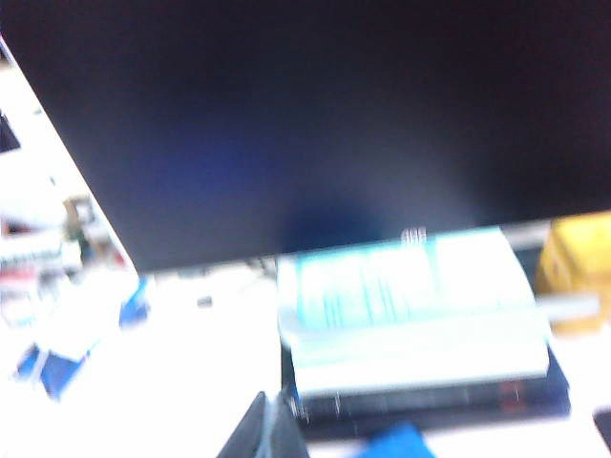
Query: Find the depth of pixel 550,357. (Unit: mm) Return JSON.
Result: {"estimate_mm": 450}
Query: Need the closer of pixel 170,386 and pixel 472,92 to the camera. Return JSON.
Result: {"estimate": "pixel 472,92"}
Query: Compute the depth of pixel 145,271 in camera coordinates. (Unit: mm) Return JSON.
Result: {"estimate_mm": 416}
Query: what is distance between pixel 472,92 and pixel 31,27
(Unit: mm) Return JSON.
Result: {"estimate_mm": 290}
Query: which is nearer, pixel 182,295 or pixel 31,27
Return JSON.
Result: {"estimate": "pixel 31,27"}
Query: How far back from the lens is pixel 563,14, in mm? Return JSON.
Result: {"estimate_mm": 275}
